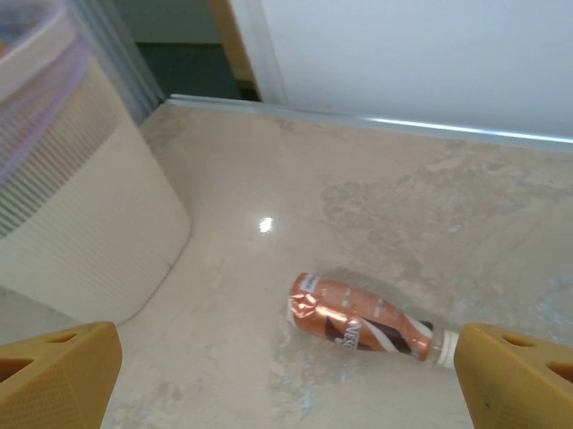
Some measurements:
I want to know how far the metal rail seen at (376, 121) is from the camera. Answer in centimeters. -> Approximately 57.1 cm
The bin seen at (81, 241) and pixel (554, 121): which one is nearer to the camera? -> The bin seen at (81, 241)
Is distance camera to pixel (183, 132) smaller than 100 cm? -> Yes
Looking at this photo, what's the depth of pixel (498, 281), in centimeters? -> Approximately 36.8 cm
